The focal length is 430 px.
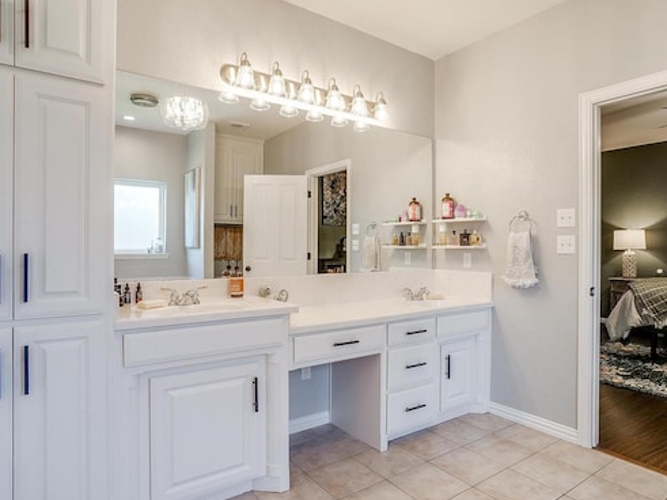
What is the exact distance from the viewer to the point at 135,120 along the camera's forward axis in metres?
2.19

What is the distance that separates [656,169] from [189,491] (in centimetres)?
670

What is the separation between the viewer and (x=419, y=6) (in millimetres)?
2685

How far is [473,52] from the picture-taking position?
3.17m

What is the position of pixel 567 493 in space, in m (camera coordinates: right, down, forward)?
(1.13, 1.18, 2.03)

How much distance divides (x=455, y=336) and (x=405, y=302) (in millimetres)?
419

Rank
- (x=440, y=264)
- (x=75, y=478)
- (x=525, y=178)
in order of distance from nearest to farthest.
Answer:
(x=75, y=478) < (x=525, y=178) < (x=440, y=264)

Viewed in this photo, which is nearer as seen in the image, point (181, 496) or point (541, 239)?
point (181, 496)

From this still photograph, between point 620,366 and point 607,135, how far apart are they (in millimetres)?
2804

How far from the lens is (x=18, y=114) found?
1481mm

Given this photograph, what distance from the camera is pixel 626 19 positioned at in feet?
7.72

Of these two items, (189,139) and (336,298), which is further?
(336,298)

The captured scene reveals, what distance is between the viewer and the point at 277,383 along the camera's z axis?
2024mm

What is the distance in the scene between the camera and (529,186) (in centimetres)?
282

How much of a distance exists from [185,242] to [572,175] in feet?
7.61

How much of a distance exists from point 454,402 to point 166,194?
223cm

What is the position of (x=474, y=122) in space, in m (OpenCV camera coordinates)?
(1.05, -0.94, 3.16)

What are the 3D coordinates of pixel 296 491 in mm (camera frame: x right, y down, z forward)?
(-177, 1176, 2077)

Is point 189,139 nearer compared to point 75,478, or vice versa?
point 75,478

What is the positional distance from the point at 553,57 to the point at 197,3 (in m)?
2.17

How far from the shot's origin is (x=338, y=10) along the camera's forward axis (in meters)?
2.75

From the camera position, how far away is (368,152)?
3050 millimetres

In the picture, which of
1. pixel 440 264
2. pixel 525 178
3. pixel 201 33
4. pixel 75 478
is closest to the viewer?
pixel 75 478
